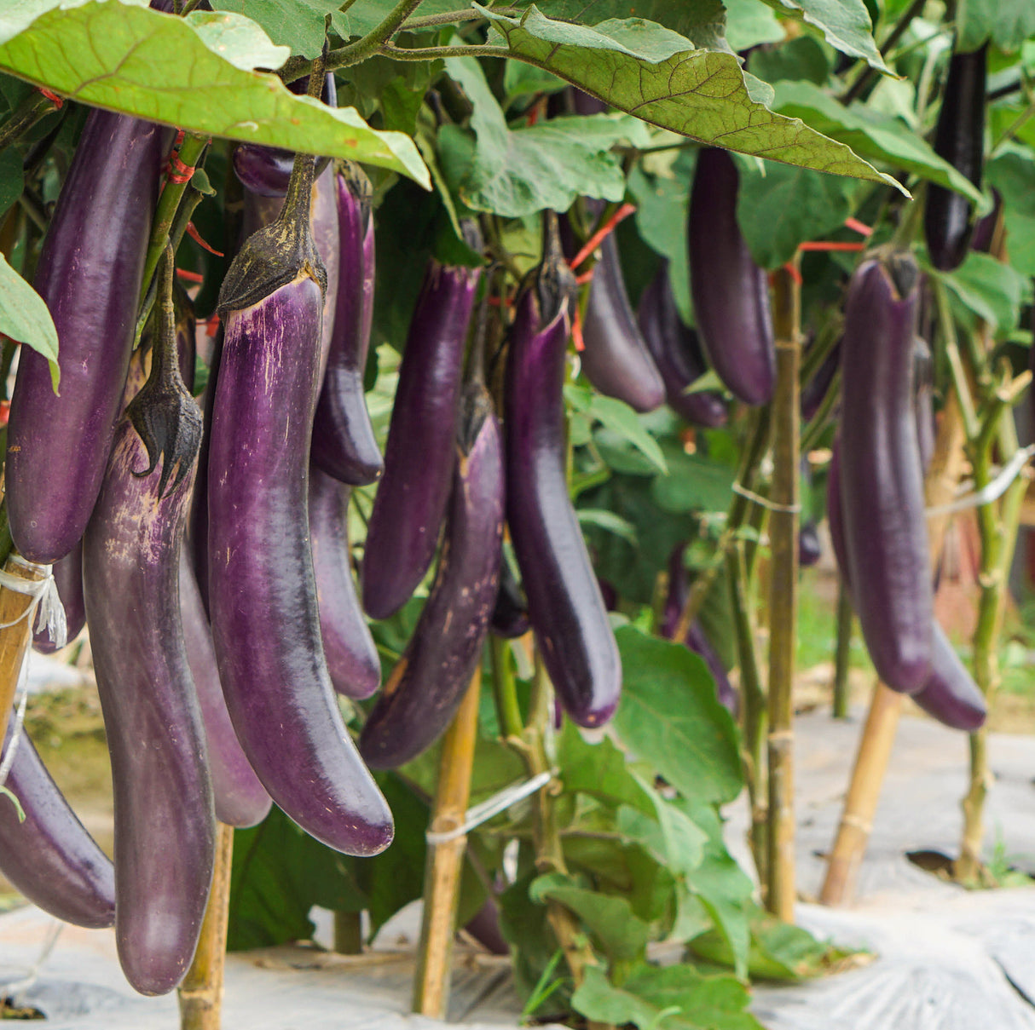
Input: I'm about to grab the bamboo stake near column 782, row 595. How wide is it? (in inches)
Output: 0.7 in.
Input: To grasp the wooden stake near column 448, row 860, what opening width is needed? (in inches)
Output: 0.8 in.
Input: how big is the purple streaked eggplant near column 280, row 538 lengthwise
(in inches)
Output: 9.4 in.
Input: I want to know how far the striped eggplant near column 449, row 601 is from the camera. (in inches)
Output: 32.7 in.
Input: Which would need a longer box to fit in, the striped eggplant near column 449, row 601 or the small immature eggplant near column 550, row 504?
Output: The small immature eggplant.
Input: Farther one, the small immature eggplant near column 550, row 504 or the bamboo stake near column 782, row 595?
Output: The bamboo stake.
